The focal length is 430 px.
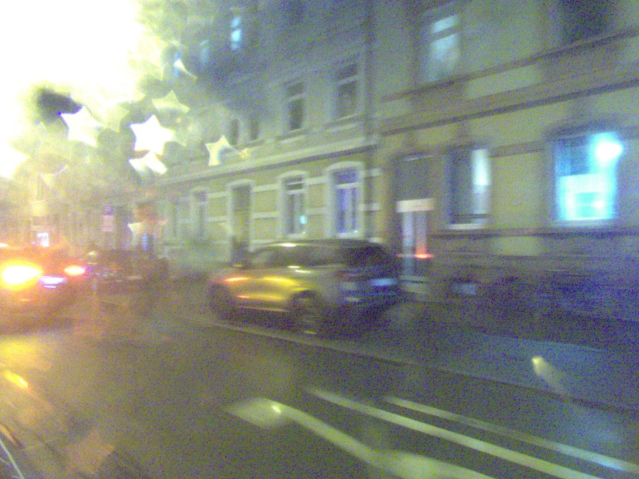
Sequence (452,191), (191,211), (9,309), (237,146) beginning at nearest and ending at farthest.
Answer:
1. (9,309)
2. (452,191)
3. (237,146)
4. (191,211)

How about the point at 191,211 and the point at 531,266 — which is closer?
the point at 531,266

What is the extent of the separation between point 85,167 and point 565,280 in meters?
29.0

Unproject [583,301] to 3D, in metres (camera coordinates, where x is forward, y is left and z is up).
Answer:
(8.48, -5.38, -1.23)

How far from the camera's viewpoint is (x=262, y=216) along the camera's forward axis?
16.0 metres

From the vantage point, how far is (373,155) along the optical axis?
12430mm

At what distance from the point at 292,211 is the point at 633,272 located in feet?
34.5

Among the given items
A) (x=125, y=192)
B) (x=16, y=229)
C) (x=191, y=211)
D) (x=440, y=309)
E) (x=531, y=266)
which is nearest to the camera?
(x=531, y=266)

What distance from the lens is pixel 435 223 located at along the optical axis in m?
11.0

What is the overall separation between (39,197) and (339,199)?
32.9 metres

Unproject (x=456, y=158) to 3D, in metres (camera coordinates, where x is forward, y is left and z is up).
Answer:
(11.26, -3.65, 2.08)

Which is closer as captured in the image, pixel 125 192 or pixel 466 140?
pixel 466 140

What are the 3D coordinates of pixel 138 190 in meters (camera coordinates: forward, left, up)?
(22.96, 9.27, 2.43)

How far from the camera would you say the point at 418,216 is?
11706mm

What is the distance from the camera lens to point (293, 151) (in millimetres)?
14812

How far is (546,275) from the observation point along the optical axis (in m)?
8.92

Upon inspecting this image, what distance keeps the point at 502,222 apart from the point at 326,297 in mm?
5071

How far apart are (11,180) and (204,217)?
33.3 meters

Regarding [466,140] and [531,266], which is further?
[466,140]

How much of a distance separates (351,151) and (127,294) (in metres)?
8.89

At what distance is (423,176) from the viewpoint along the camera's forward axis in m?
11.4

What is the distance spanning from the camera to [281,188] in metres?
15.4

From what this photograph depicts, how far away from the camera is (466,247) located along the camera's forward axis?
10.3 meters
